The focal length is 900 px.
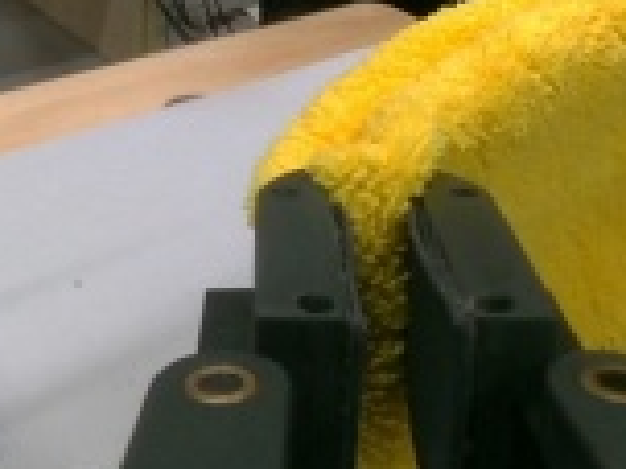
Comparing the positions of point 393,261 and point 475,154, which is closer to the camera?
point 393,261

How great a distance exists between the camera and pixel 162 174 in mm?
469

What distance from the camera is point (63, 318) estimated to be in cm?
37.2

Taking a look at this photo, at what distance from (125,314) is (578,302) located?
26.1cm

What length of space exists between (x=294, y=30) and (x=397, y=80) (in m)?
0.582

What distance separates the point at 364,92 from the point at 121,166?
36.7 centimetres

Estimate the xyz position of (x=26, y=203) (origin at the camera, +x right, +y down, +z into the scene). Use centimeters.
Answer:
(-14.0, -1.5, 43.1)

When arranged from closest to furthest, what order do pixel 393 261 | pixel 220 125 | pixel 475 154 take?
pixel 393 261, pixel 475 154, pixel 220 125

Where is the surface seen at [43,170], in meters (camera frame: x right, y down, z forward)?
(-0.140, -0.033, 0.457)

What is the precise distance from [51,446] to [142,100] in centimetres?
29.4

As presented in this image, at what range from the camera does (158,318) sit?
14.95 inches

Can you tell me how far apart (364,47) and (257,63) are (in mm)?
91

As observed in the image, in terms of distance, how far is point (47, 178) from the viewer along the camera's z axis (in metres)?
0.450

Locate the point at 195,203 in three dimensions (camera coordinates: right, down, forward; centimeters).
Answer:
(-5.9, -1.6, 45.0)

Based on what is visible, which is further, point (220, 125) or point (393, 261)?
point (220, 125)

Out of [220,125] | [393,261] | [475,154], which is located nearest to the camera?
[393,261]

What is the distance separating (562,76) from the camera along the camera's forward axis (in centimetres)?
12.9

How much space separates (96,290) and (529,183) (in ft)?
0.949

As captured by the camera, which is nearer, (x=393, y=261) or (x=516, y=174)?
(x=393, y=261)

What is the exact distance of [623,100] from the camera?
0.142 meters

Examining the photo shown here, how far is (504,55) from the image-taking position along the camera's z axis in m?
0.124

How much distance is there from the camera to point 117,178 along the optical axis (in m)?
0.459

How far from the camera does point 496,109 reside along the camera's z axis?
0.119 metres
